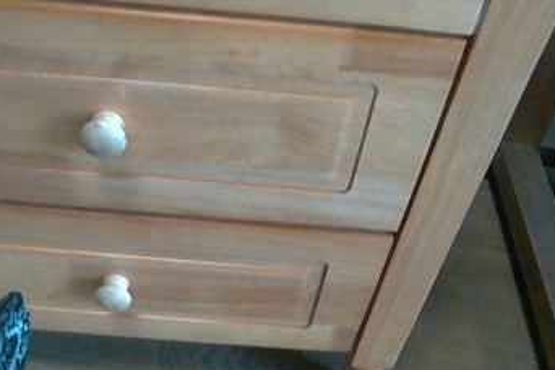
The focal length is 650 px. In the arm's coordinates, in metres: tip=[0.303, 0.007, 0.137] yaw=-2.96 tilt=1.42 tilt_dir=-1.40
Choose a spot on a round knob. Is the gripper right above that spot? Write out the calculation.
Round knob: at (104, 138)
Spot straight below the gripper: below the image
Gap right in the image ≈ -0.068 m
Gap up in the image ≈ 0.215 m
Image right, in the arm's axes = (cos(yaw), sin(yaw)) = (cos(-2.96), sin(-2.96)) = (-0.984, -0.181)
Image up, in the arm's axes = (-sin(yaw), cos(yaw)) = (0.181, -0.984)
Move = gap right * image right + gap up * image up = -0.068 * (-0.984, -0.181) + 0.215 * (0.181, -0.984) = (0.106, -0.199) m
Goal = tip + move = (0.303, 0.007) + (0.106, -0.199) = (0.409, -0.192) m
Length of the move = sqrt(0.106^2 + (-0.199)^2) = 0.225 m
Lined up (within 0.02 m)? 0.225 >= 0.02, so no
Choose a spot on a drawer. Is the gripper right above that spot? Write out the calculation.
Drawer: at (240, 284)
Spot straight below the gripper: below the image
Gap right in the image ≈ 0.015 m
Gap up in the image ≈ 0.243 m
Image right, in the arm's axes = (cos(yaw), sin(yaw)) = (cos(-2.96), sin(-2.96)) = (-0.984, -0.181)
Image up, in the arm's axes = (-sin(yaw), cos(yaw)) = (0.181, -0.984)
Move = gap right * image right + gap up * image up = 0.015 * (-0.984, -0.181) + 0.243 * (0.181, -0.984) = (0.029, -0.242) m
Goal = tip + move = (0.303, 0.007) + (0.029, -0.242) = (0.332, -0.235) m
Length of the move = sqrt(0.029^2 + (-0.242)^2) = 0.244 m
Lined up (within 0.02 m)? 0.244 >= 0.02, so no
